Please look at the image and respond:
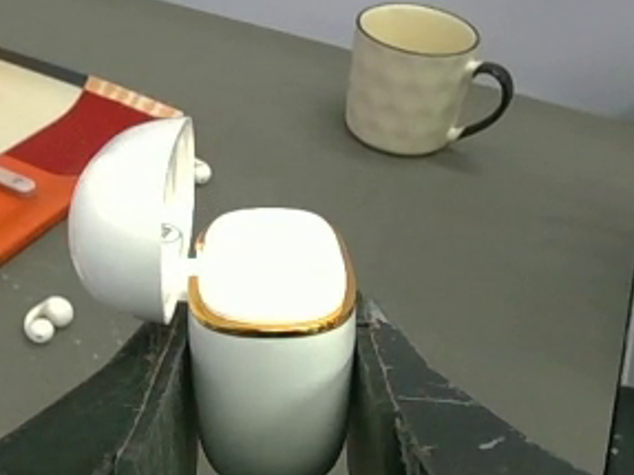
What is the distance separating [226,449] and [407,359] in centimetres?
2.7

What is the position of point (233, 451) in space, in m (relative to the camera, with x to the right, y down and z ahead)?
(-0.011, 0.028, 0.114)

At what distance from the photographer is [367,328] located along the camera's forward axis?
0.420 feet

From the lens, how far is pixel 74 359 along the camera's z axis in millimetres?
448

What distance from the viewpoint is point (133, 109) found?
63.2 cm

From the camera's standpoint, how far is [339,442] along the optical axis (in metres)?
0.118

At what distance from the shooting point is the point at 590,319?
1.720 ft

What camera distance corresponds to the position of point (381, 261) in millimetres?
543

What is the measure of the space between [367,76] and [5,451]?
56.0 centimetres

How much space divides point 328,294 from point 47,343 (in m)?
0.374

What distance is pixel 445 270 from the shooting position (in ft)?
1.788

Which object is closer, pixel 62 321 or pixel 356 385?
pixel 356 385

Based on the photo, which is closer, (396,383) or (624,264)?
(396,383)

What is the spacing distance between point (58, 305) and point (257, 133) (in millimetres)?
242

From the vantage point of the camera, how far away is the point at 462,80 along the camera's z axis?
621 mm

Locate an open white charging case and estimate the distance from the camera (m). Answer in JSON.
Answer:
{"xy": [270, 361], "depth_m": 0.107}

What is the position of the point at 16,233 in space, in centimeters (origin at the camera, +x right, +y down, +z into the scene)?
(-18.1, -0.3, 51.0)

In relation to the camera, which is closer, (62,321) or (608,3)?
(62,321)
